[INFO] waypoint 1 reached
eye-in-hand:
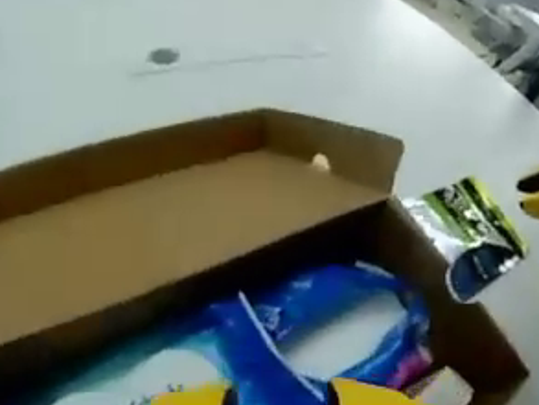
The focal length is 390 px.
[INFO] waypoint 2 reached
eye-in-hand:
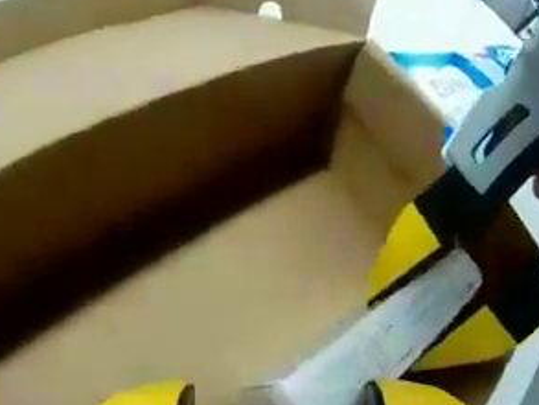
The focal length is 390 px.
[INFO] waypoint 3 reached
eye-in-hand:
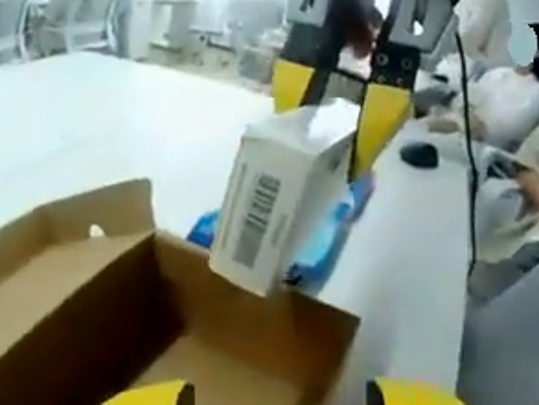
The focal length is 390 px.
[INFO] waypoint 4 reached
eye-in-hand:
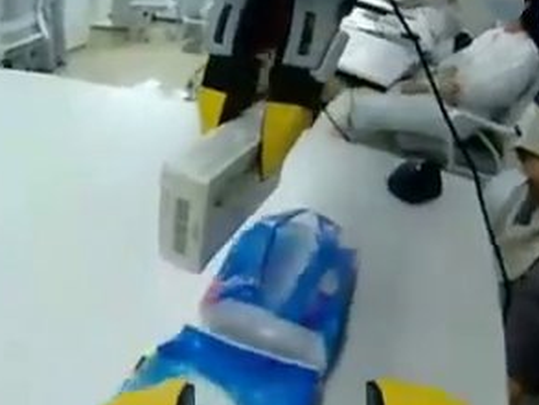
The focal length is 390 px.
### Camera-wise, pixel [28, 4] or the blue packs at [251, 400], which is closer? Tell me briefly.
Pretty sure it's the blue packs at [251, 400].

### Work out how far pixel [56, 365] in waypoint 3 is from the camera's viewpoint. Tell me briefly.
Its depth is about 19.2cm.

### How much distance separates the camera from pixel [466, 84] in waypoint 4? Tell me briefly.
About 136.9cm from the camera.

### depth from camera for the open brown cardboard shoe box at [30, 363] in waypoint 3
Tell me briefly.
17.2cm from the camera.

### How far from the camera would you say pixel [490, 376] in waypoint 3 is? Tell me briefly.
Somewhere near 27.9cm.

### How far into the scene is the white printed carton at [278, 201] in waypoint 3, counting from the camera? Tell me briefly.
13.2cm.

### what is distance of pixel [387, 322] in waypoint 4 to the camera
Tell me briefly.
31.4cm, roughly.

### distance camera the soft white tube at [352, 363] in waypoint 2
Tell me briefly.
About 12.2cm from the camera.

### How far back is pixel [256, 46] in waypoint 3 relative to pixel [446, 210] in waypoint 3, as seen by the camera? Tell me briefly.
Something like 204.9cm.

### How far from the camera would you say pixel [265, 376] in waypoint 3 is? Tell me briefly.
Estimated at 26.9cm.

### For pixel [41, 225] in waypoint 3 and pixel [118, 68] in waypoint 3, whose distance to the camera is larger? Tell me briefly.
Pixel [118, 68] in waypoint 3 is further away.

